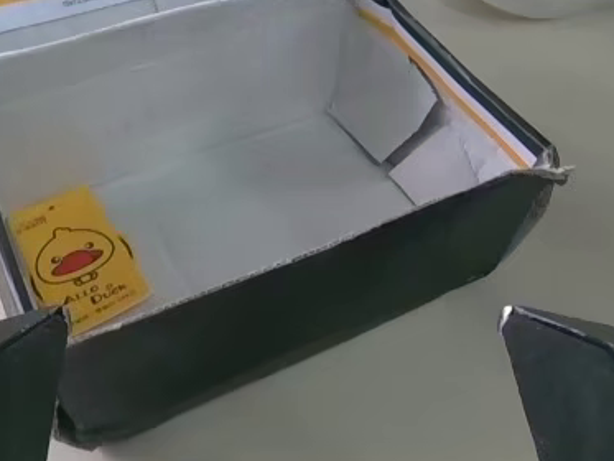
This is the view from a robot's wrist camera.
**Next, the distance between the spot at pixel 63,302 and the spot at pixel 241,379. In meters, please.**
0.07 m

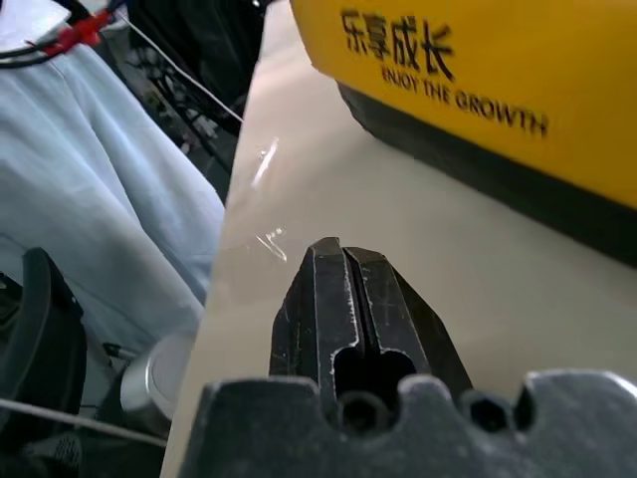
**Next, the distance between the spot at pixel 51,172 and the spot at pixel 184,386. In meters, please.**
0.45 m

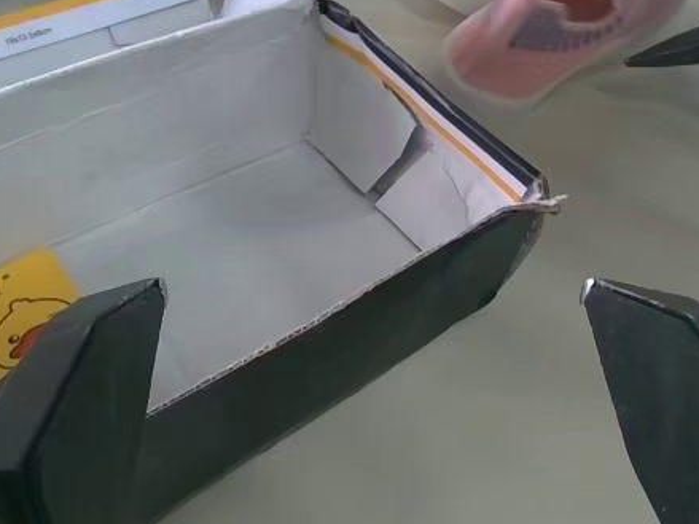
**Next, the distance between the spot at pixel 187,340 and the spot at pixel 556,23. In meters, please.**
0.23 m

